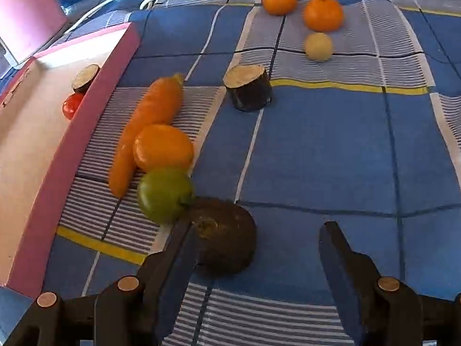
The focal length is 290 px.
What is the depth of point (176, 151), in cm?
17.1
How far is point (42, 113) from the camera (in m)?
0.258
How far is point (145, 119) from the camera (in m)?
0.192
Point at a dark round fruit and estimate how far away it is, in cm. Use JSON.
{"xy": [224, 236], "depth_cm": 12.9}
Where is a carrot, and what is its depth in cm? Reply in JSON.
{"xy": [146, 119], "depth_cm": 19.2}
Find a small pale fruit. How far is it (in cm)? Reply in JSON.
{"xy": [318, 47], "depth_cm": 22.9}
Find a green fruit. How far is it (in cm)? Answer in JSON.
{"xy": [164, 194], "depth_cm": 14.6}
